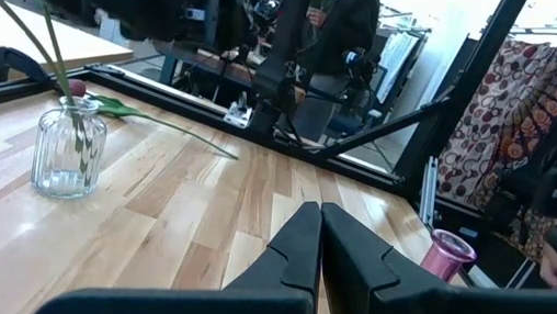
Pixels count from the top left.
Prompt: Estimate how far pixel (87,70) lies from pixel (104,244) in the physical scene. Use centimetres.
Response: 53.5

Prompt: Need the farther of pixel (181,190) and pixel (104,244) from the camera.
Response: pixel (181,190)

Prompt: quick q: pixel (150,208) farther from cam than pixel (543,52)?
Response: no

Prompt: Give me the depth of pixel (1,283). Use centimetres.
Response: 26.5

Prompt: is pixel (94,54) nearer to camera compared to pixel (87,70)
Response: no

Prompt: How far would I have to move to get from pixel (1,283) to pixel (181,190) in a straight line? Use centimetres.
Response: 23.5

